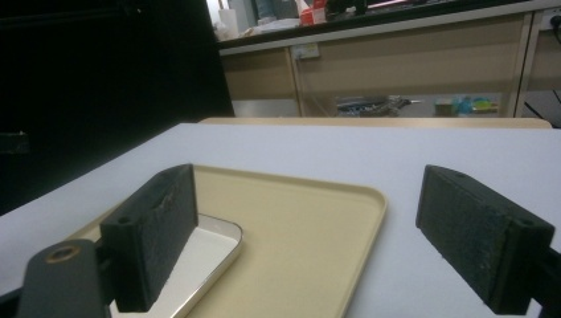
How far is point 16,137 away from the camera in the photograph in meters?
0.342

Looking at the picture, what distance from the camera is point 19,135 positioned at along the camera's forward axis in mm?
343
